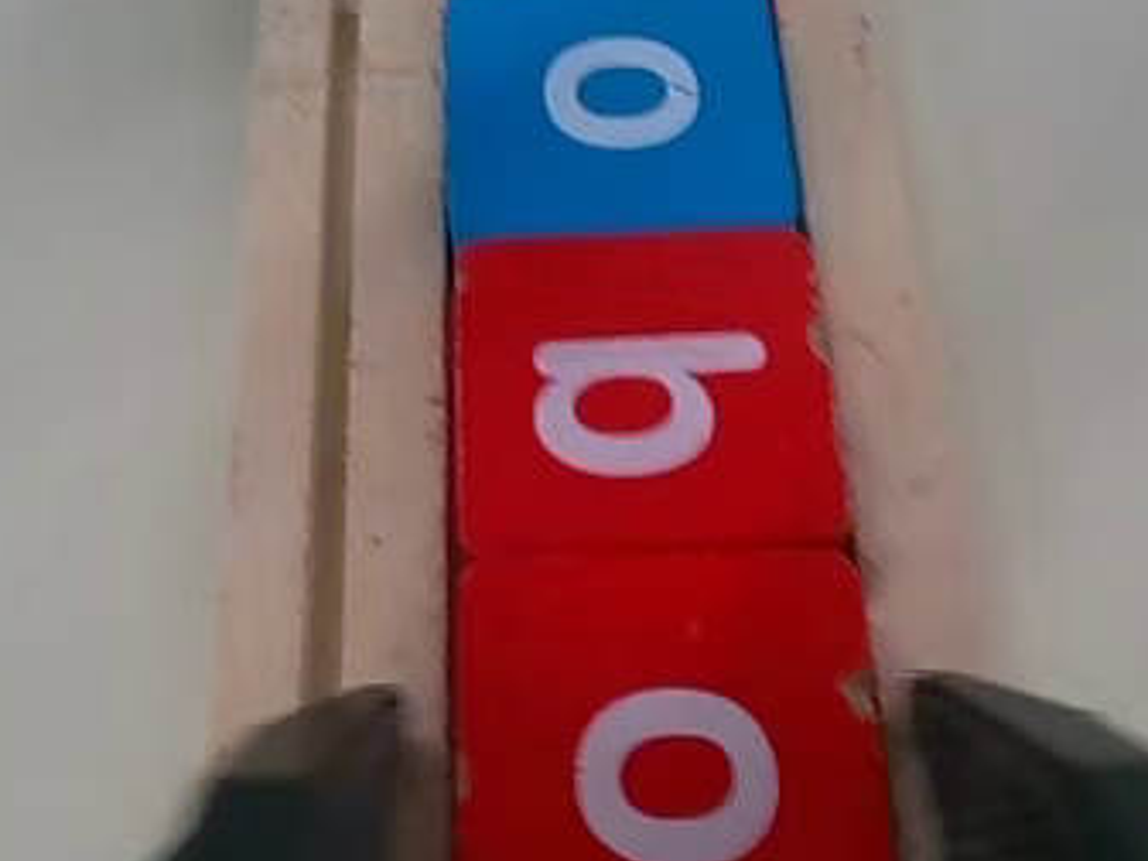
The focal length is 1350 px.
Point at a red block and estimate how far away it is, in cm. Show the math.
Location: (671, 770)
Opposite edges: (458, 772), (882, 757)
Apparent size = √((882 − 458)² + (772 − 757)²) = 424 px
True size ≈ 3.2 cm
Depth = focal length × true size ÷ apparent size = 1350 × 3.2 ÷ 424 = 10.2 cm
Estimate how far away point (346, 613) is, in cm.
10.5
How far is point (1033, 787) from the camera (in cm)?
8.4
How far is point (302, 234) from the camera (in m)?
0.119
